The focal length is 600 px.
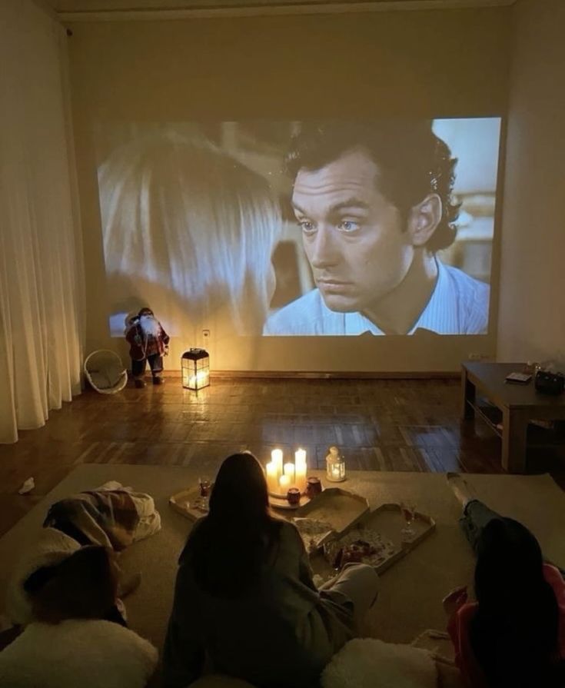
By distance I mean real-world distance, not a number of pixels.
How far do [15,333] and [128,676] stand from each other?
2.72 metres

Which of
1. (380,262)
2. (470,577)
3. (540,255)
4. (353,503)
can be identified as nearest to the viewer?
(470,577)

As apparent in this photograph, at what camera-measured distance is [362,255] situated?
4.96m

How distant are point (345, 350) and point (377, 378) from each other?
0.37 metres

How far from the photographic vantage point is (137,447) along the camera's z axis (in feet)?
11.8

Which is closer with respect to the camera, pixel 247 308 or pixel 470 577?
pixel 470 577

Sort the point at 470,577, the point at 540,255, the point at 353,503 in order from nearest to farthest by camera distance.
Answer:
the point at 470,577
the point at 353,503
the point at 540,255

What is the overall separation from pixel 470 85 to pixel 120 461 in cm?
390

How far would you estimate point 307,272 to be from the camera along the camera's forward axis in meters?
5.08

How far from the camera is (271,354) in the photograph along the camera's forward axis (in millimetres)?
5254

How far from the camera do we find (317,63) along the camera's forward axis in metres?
4.80

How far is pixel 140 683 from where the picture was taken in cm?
169

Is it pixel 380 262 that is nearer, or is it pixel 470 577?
pixel 470 577

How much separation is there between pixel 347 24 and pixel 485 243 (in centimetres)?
207

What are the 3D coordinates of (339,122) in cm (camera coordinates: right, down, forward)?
(46, -180, 485)

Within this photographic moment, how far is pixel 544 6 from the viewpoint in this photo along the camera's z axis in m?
4.07

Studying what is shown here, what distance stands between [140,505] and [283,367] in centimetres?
283

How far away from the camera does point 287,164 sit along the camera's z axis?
494 cm

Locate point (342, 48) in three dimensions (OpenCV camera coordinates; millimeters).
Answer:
(476, -2346, 4754)

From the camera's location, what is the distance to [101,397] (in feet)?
15.3

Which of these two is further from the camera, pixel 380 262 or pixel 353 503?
pixel 380 262

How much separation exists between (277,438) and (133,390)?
1686 mm

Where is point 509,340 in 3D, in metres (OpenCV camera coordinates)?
(1.82, -0.02, 4.80)
